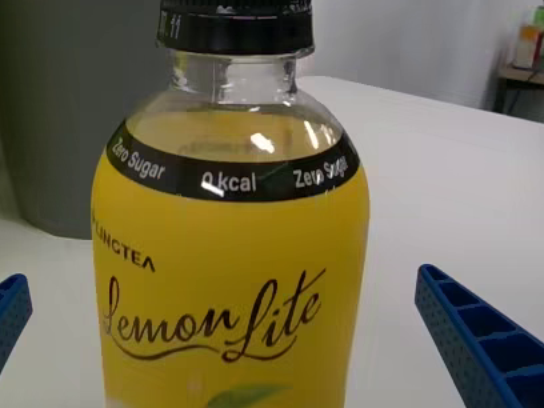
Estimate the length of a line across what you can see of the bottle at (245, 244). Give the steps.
Physical span ≈ 5.6 cm
Endpoints: (94, 244), (366, 244)
Span in the image = 366 - 94 = 272 px
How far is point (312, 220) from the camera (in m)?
0.094
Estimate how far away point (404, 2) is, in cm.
100.8
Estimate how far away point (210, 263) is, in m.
0.092
